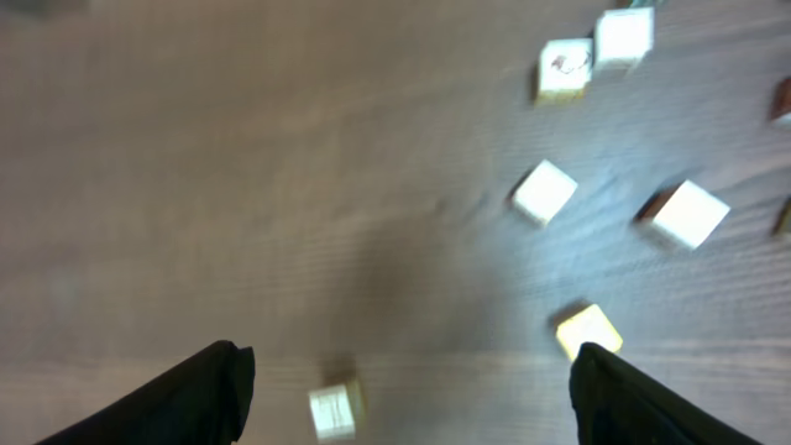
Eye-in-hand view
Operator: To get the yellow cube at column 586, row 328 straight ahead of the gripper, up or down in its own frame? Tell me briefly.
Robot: It's down.
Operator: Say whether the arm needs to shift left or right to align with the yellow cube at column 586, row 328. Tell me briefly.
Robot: My answer: right.
